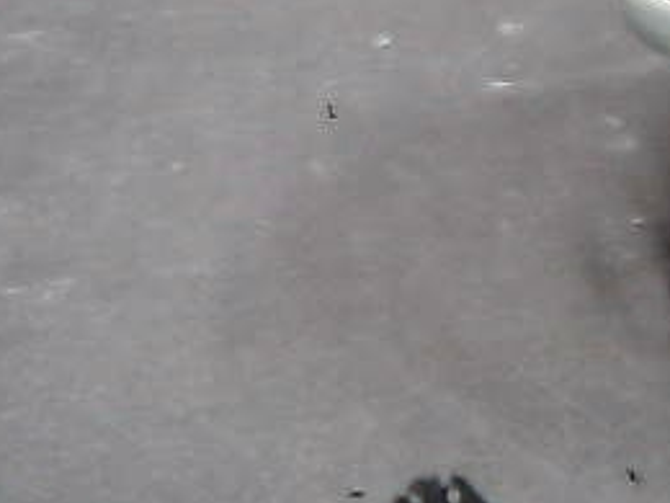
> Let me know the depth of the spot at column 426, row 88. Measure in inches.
About 20.9in from the camera.
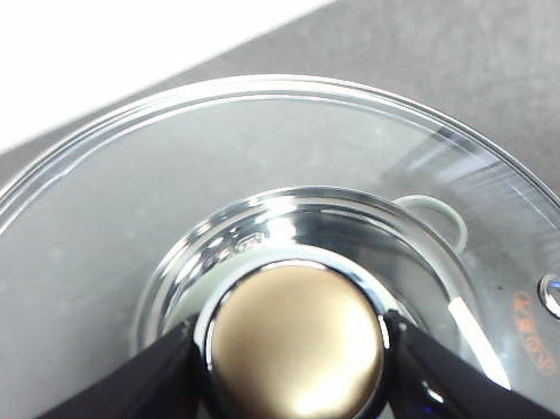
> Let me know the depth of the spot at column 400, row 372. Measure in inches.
About 4.2in from the camera.
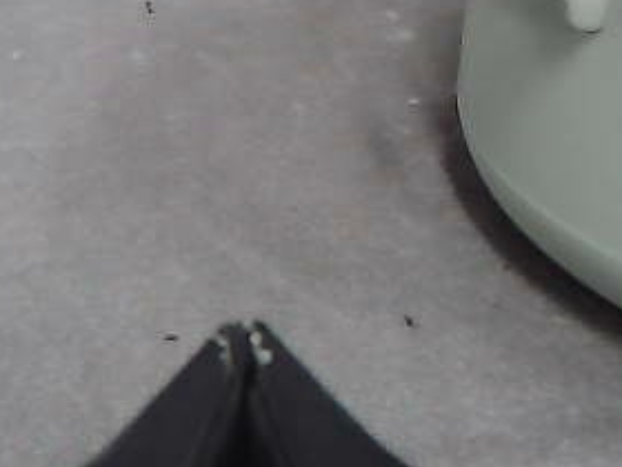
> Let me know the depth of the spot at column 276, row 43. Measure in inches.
About 18.5in from the camera.
